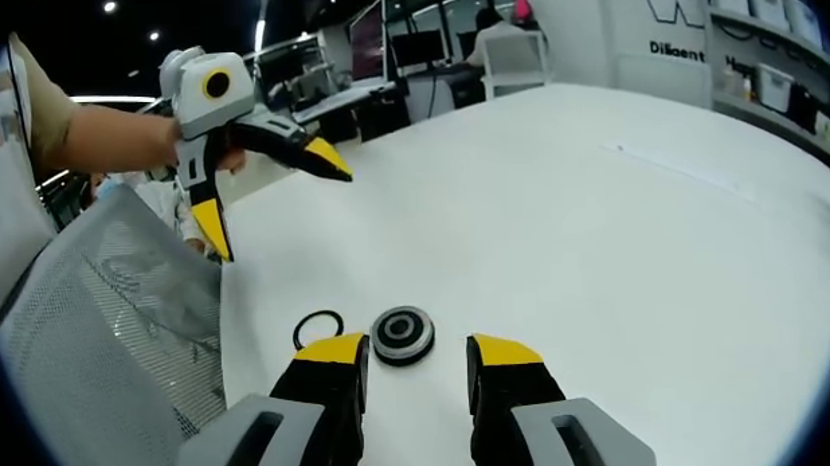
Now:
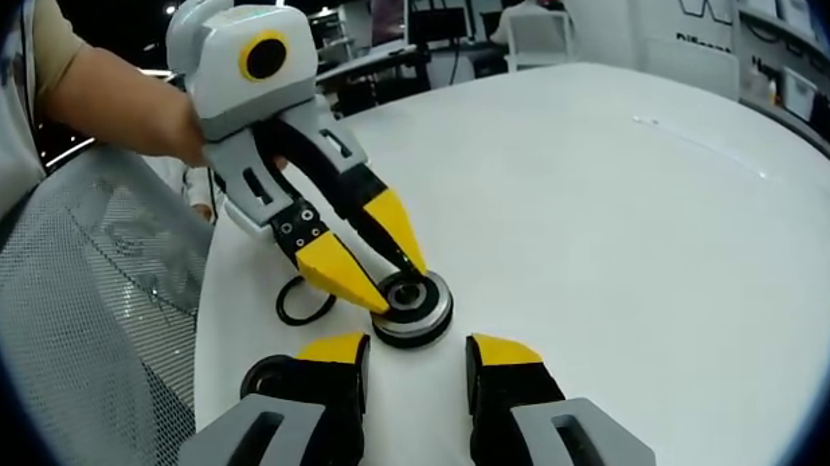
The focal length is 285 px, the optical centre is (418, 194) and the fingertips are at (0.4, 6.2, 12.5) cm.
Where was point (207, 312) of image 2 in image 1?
[227, 345]
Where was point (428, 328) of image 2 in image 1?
[417, 350]
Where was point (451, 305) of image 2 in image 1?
[433, 333]
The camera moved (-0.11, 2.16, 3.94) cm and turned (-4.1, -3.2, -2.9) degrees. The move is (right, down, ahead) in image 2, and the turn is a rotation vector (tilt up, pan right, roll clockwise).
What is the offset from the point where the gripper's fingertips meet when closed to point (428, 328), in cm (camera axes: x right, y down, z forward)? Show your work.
Match in image 1: (417, 350)
Lens distortion: too large to triangulate
Depth by eye ≈ 12.1 cm
Right of the camera ≈ 0.5 cm
Down from the camera ≈ 6.1 cm
From the fingertips = (right, down, depth) - fingertips = (0.5, 6.1, 12.1) - (0.4, 6.2, 12.5) = (0.1, -0.1, -0.4) cm
Between the fingers? yes
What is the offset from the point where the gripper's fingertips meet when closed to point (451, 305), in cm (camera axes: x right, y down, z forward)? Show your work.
Match in image 1: (433, 333)
Lens distortion: small
With the camera's turn undone = (433, 333) rotated by (4.1, 3.2, 2.9) degrees = (442, 310)
Disparity in x = 442 - 451 = -9 px, too small to triangulate
Depth by eye ≈ 13.4 cm
Right of the camera ≈ 1.6 cm
Down from the camera ≈ 5.5 cm
From the fingertips = (right, down, depth) - fingertips = (1.6, 5.5, 13.4) - (0.4, 6.2, 12.5) = (1.2, -0.7, 0.9) cm
Between the fingers? maybe
